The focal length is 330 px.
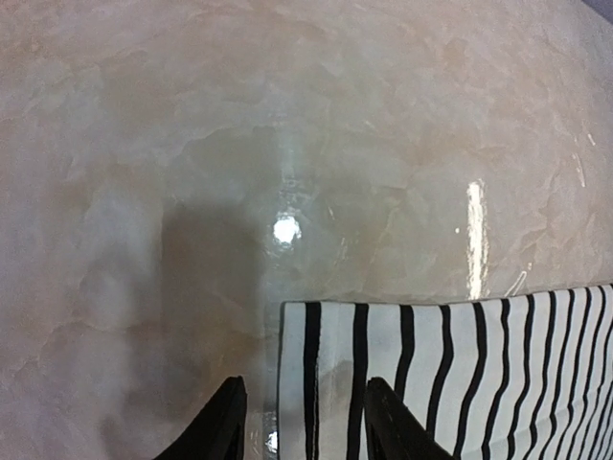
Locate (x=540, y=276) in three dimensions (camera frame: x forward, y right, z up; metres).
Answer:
(0.136, 0.122, -0.027)

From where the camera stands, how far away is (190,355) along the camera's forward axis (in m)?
0.11

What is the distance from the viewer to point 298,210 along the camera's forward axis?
0.385ft

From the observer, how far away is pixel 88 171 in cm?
10.5

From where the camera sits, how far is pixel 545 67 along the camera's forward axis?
5.91 inches

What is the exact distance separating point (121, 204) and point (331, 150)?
8.2 cm

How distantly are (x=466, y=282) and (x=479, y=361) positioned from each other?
0.04 meters

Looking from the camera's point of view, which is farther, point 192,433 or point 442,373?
point 442,373

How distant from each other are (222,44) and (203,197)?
0.07 metres

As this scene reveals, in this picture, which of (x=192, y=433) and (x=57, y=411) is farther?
(x=57, y=411)

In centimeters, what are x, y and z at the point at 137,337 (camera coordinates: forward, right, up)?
(10.4, -6.1, -4.1)

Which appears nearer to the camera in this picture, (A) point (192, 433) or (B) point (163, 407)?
(A) point (192, 433)

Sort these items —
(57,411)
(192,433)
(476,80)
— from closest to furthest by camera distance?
(192,433) < (57,411) < (476,80)

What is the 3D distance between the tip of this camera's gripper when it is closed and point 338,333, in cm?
2.9

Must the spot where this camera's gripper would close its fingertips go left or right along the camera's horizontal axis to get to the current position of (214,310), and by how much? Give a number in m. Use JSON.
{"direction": "left", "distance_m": 0.032}

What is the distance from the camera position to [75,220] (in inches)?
4.05

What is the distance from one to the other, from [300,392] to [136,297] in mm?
70

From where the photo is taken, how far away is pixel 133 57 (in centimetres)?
11.0

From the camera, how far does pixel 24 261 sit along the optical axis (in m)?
0.10

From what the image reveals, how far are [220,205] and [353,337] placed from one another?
6.9 centimetres

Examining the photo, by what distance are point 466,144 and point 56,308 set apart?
18.7 centimetres

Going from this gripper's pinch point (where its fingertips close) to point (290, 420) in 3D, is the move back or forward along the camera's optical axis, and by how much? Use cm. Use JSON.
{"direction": "forward", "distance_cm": 1.8}

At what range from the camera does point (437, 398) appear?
0.12 metres

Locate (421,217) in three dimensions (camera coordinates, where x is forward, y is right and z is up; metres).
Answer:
(0.126, 0.047, 0.003)

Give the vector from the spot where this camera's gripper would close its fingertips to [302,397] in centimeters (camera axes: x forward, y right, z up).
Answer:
(2.0, -0.1, -1.3)

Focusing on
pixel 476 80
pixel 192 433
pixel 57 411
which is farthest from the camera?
pixel 476 80

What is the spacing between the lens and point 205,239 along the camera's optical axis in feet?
0.36
